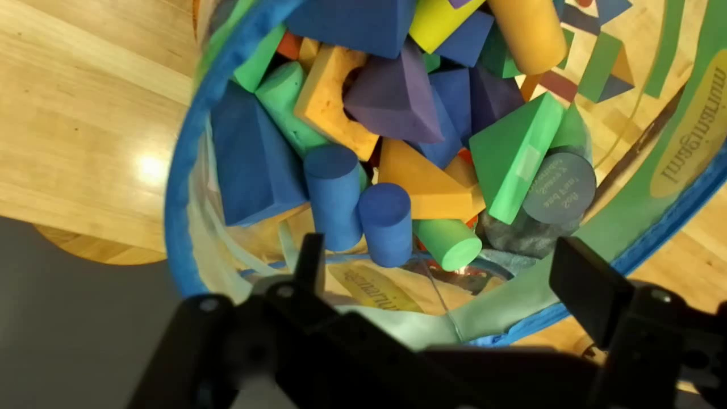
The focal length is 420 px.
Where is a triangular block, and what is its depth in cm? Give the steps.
Position in the image: (440, 196)
Edges: (380, 159), (460, 219)
Size in the image = √((460 − 380)² + (219 − 159)²) = 100 px
Physical size ≈ 8.3 cm
Distance = focal length × physical size ÷ size in the image = 420 × 8.3 ÷ 100 = 34.9 cm
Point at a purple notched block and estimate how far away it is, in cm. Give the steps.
Position in the image: (496, 97)
Edges: (470, 99), (522, 97)
Size in the image = √((522 − 470)² + (99 − 97)²) = 52 px
Physical size ≈ 4.5 cm
Distance = focal length × physical size ÷ size in the image = 420 × 4.5 ÷ 52 = 36.3 cm
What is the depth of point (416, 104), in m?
0.25
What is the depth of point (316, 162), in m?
0.29
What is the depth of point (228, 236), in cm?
25.4
